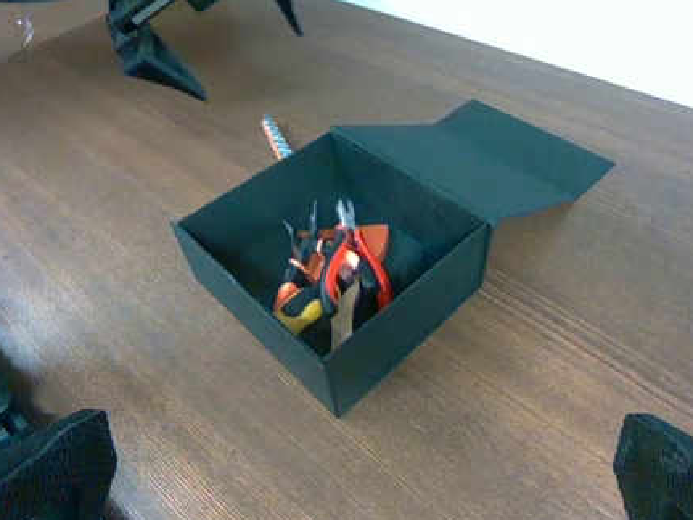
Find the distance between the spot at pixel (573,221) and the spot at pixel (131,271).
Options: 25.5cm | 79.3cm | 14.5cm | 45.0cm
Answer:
45.0cm
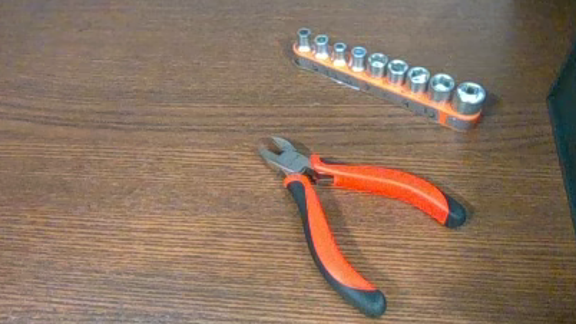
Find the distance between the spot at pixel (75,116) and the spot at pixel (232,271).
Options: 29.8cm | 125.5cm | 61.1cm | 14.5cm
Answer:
14.5cm
